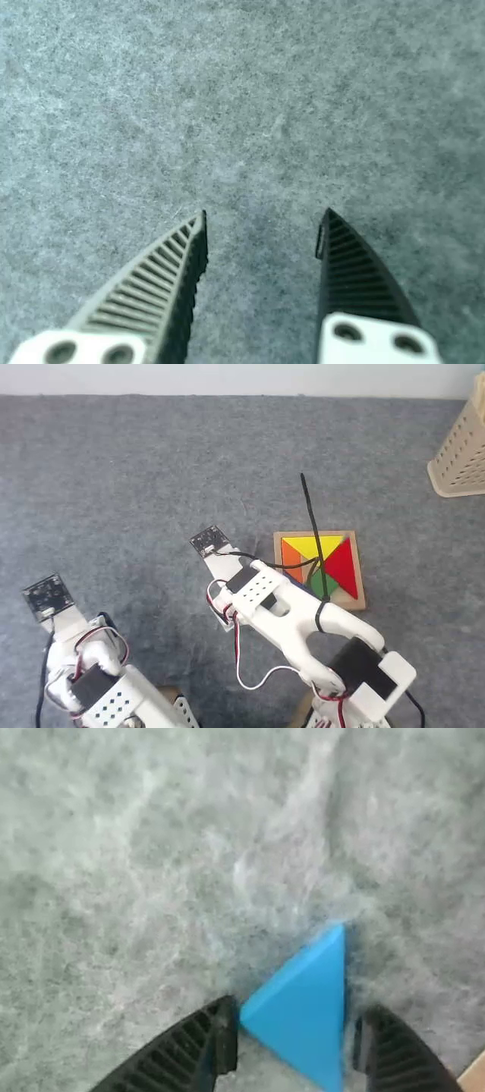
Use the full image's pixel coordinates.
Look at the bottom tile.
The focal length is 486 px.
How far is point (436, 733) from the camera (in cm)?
9.9
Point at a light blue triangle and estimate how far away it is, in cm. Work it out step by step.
Location: (304, 1001)
Opposite edges: (242, 1007), (346, 1011)
Span in pixels = sqrt((346 - 242)^2 + (1011 - 1007)^2) = 104 px
Real span: about 2.5 cm
Distance from the camera = focal length * real span / span in pixels = 486 * 2.5 / 104 = 11.7 cm
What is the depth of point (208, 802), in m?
0.10
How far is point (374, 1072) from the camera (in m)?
0.10
